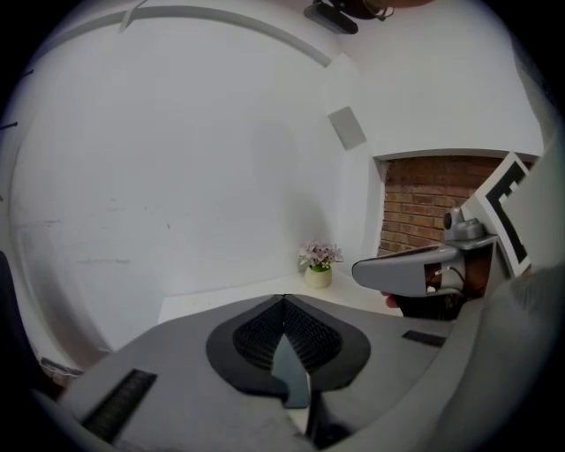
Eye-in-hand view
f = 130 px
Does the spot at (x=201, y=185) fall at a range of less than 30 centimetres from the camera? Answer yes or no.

no

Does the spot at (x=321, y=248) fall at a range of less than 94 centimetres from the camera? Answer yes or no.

yes

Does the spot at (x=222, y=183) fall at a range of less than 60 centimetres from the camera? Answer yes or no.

yes

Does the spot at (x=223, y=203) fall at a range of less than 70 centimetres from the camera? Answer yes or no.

yes

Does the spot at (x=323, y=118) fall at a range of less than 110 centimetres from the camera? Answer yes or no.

yes

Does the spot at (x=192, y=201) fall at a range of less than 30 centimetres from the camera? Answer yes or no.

no

